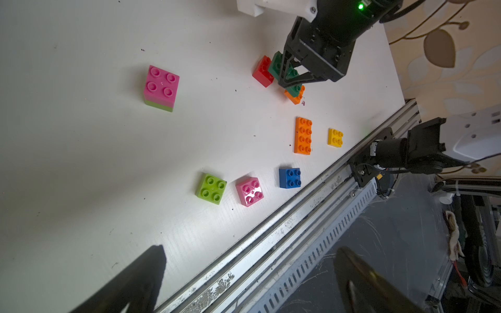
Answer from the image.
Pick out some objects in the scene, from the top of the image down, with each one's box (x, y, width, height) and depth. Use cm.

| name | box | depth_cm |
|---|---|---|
| lime green toy brick | [268, 51, 34, 47] | 28.3 |
| red toy brick | [252, 55, 22, 32] | 28.3 |
| pink toy brick | [144, 65, 36, 43] | 19.5 |
| orange toy brick | [294, 117, 18, 38] | 32.2 |
| yellow toy brick | [328, 129, 16, 18] | 36.7 |
| blue toy brick | [279, 168, 22, 21] | 29.4 |
| lime green toy brick | [196, 173, 31, 32] | 23.5 |
| pink toy brick | [236, 177, 28, 30] | 25.9 |

